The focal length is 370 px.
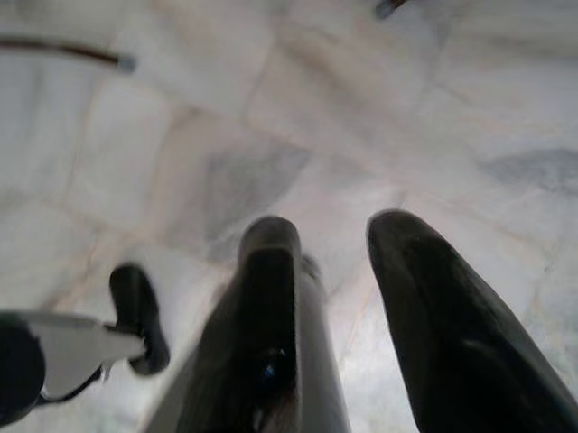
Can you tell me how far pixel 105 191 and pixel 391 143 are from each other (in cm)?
52.0

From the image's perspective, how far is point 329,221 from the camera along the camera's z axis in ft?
2.154

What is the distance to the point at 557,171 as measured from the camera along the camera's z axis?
2.126 ft

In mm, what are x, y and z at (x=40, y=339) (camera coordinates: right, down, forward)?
(-241, 120, 348)

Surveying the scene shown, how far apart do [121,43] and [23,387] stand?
1.911 feet

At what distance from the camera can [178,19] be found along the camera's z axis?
2.173 feet

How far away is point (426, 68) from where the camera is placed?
25.68 inches

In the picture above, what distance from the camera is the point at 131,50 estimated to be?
2.162 ft

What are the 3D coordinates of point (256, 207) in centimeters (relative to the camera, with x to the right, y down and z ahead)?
(-6.2, -1.2, 65.6)

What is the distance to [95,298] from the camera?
0.646 meters

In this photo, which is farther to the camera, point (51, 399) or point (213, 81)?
point (213, 81)

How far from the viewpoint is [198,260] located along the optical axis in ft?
2.138

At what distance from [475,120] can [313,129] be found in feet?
0.948

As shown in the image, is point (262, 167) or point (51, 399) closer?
point (51, 399)

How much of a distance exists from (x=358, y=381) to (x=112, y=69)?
0.719m

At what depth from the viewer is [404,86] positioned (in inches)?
25.72

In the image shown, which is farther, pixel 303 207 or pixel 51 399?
pixel 303 207

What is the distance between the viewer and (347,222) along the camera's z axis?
0.656 metres

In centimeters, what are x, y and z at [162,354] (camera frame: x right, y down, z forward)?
(-20.4, 22.1, 57.7)

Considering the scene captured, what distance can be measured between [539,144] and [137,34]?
753 mm

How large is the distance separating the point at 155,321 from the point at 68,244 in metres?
0.231
